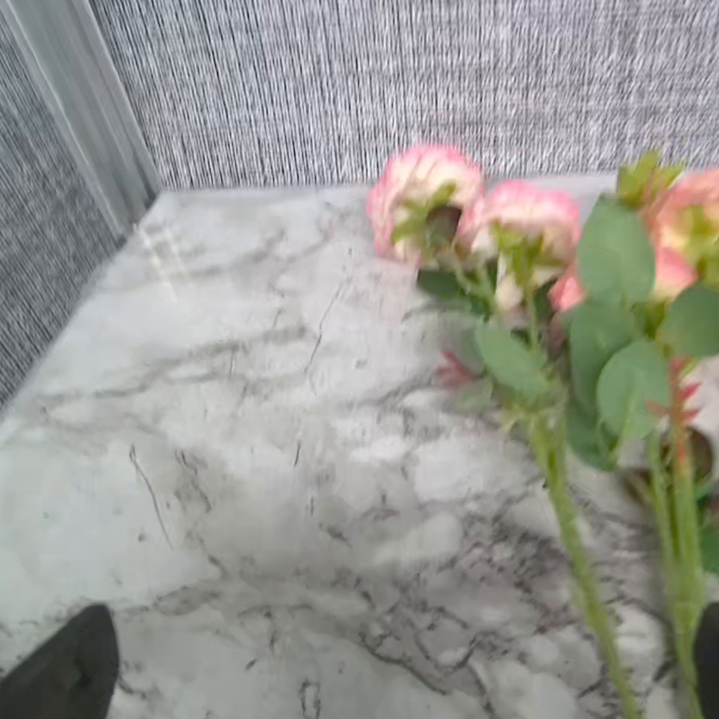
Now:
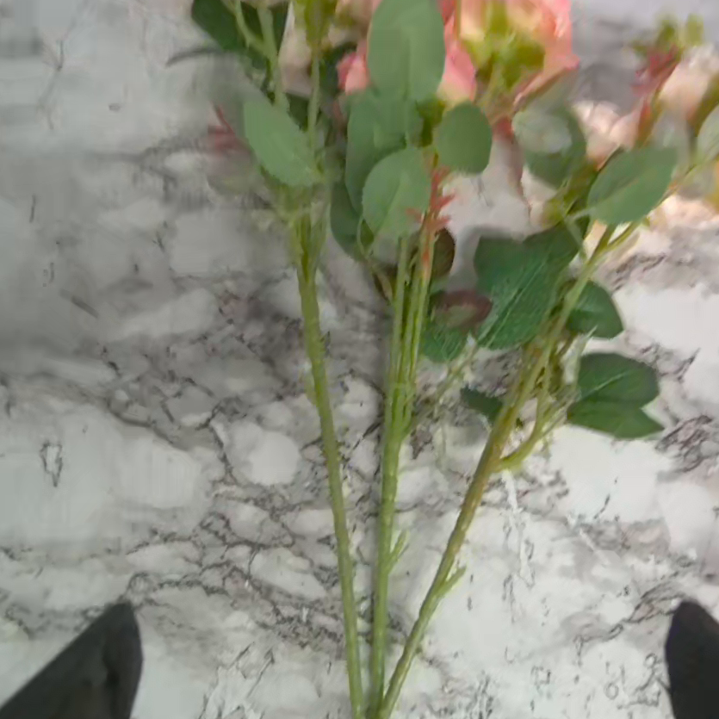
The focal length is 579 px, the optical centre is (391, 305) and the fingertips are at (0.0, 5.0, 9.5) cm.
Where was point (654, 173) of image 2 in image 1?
out of view
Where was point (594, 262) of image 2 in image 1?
out of view
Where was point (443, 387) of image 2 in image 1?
out of view
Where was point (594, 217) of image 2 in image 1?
out of view
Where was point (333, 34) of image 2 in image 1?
[539, 274]
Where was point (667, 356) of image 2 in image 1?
out of view
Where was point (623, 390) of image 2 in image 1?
out of view
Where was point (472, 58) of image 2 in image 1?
[682, 258]
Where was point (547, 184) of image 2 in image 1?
out of view
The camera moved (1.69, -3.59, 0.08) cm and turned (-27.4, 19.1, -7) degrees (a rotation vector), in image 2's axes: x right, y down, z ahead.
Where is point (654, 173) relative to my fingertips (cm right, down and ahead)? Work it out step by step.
Match in image 1: out of view, so can't triangulate
Estimated depth: about 25.2 cm
Right of the camera: about 11.4 cm
Down from the camera: about -5.4 cm
From the fingertips = (right, down, depth) - fingertips = (11.4, -5.4, 25.2) - (0.0, 5.0, 9.5) = (11.4, -10.4, 15.7) cm
Would closing now pinch that exact spot? no
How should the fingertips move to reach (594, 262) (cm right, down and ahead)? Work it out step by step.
Match in image 1: out of view, so can't triangulate
Estimated depth: about 27.0 cm
Right of the camera = (x - centre x) * depth / focal length = (594 - 391) * 27.0 / 579 = 9.5 cm
Down from the camera = (y - centre y) * depth / focal length = (262 - 305) * 27.0 / 579 = -2.0 cm
From the fingertips = (right, down, depth) - fingertips = (9.5, -2.0, 27.0) - (0.0, 5.0, 9.5) = (9.5, -7.0, 17.5) cm
Would closing now pinch that exact spot? no
